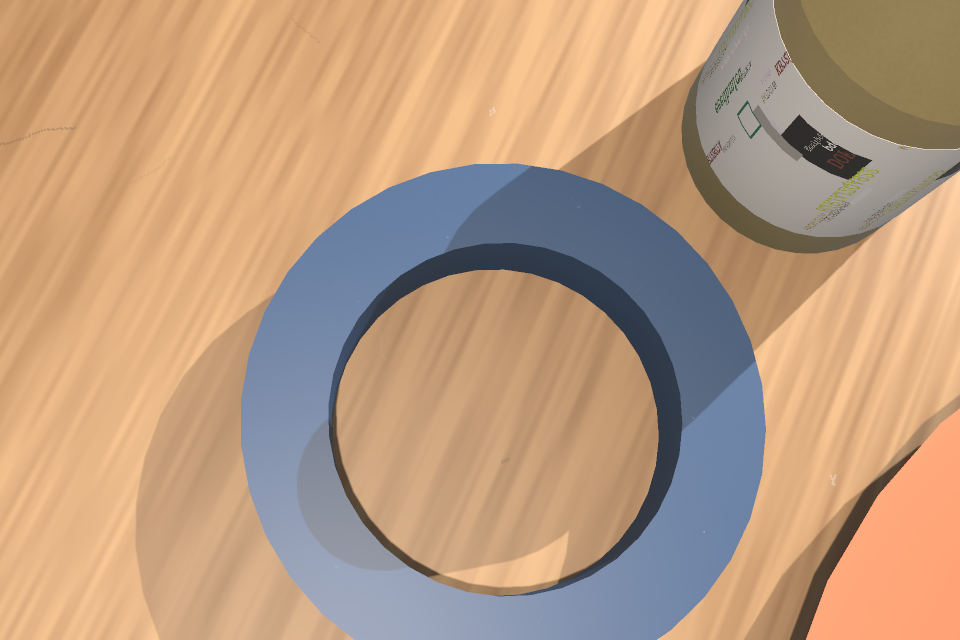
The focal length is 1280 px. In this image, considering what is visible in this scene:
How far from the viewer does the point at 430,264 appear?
0.284 meters

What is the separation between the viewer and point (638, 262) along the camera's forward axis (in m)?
0.282

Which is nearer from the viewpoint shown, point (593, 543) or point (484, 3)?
point (593, 543)

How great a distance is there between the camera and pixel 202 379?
0.293 meters

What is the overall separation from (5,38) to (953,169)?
21.8 cm

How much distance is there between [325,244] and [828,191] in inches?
4.23

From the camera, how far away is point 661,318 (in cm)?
27.9

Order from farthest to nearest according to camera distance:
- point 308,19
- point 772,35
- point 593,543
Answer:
point 308,19 > point 593,543 > point 772,35

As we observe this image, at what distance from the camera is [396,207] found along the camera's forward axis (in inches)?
11.03

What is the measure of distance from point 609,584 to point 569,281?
0.072 metres

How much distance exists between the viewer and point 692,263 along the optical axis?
0.283 metres

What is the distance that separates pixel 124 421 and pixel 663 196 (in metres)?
0.138

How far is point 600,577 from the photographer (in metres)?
0.267

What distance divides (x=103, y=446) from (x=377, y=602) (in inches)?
2.96

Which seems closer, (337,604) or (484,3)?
(337,604)

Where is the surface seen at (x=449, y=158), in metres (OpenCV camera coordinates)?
(-0.007, -0.039, 0.309)

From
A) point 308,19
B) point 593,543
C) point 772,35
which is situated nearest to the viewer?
point 772,35

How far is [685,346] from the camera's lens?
279 millimetres

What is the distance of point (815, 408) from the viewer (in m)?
0.303

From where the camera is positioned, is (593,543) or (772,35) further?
(593,543)

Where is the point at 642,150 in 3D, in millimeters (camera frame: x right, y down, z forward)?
(40, -42, 313)

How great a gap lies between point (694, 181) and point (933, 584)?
108mm

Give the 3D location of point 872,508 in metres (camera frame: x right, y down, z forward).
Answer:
(0.086, 0.041, 0.279)
